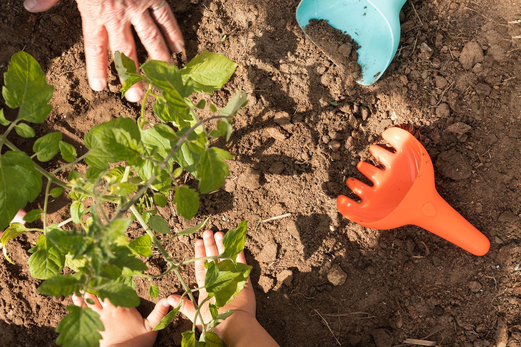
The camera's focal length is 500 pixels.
- Find the distance between the spot at pixel (503,127) and the camera.
- approximately 61.1 cm
- what's the real distance the blue plastic shovel at pixel (368,9) to the orange plastic rake at pixel (407,194)
- approximately 22.7 cm
- Would you say the blue plastic shovel at pixel (368,9) lies more than 100 cm from where the camera is?
- no
- Estimate the distance from the camera to the orange plastic rake at pixel (407,194).
- approximately 59.3 cm
- Let me know the depth of the spot at pixel (351,283).
- approximately 62.5 cm
